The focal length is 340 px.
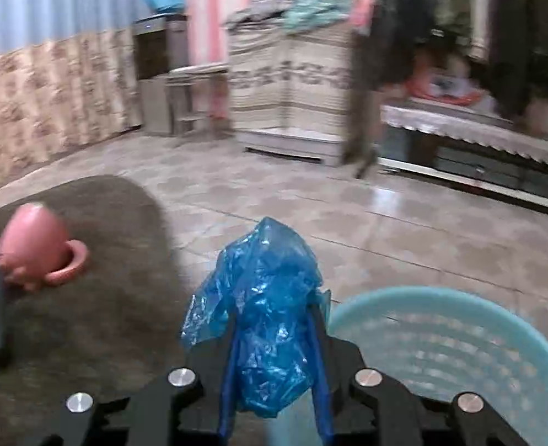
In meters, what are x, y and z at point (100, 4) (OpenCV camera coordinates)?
(-1.405, -1.769, 2.073)

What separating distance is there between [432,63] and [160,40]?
79.09 inches

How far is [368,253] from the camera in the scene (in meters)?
1.208

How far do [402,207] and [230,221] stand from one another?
797 mm

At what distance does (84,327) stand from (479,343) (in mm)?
371

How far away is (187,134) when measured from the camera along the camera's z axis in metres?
2.637

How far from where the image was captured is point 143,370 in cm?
21.9

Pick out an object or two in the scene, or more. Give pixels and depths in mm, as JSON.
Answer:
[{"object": "brown rug", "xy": [95, 305], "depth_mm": 272}, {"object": "pink mug", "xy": [35, 245], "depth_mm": 275}]

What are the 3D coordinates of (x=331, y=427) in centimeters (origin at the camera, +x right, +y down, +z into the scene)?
(1.3, 4.7, 6.7)

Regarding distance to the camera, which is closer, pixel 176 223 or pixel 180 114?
pixel 176 223

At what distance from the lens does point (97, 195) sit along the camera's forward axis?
1.471 ft

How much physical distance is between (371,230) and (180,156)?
139.6 centimetres

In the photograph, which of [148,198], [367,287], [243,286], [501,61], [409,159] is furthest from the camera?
[409,159]

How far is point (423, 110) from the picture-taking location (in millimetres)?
1672

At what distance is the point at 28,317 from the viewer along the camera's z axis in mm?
251

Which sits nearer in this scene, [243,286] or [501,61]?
[243,286]

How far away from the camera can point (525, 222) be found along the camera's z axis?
1391 millimetres

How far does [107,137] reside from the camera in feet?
8.644
